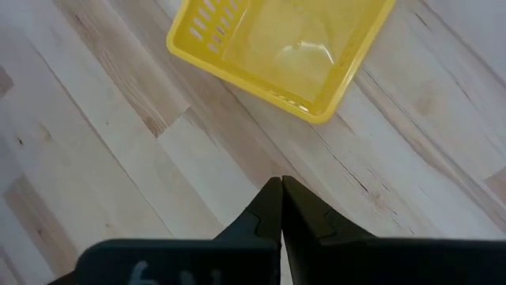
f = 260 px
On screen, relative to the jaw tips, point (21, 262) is lower.
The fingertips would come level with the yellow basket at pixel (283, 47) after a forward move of 0.122 metres.
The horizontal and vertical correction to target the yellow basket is 0.010 metres right and 0.057 metres up.
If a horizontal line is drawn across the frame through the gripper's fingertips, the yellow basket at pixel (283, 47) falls above it.
